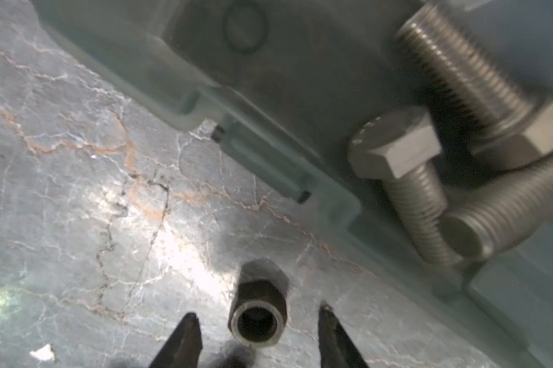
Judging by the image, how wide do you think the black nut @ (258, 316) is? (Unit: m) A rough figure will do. Roughly 0.02 m
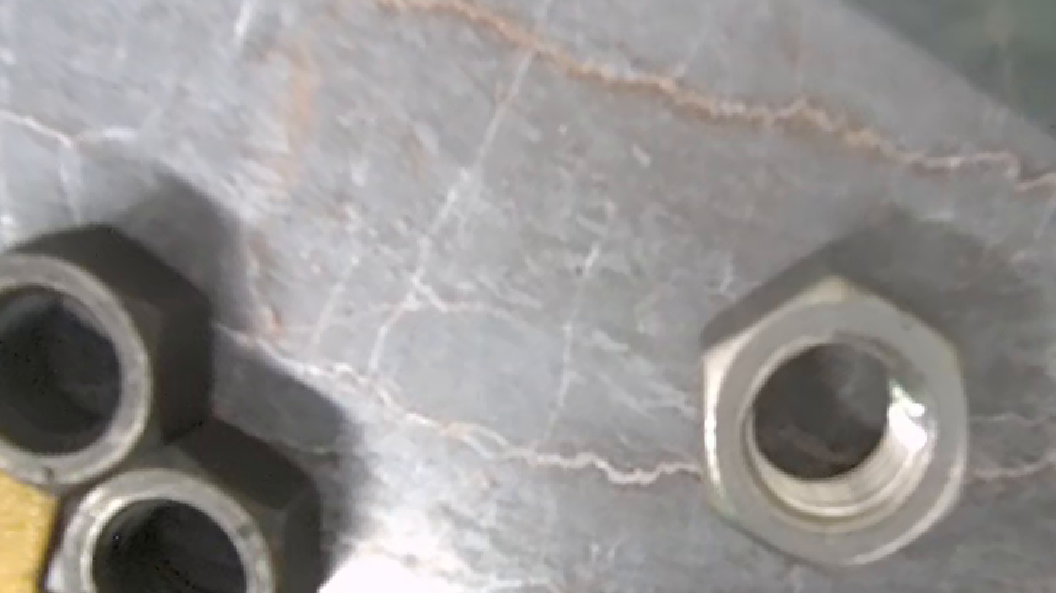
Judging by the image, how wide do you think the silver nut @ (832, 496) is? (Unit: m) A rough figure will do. Roughly 0.02 m
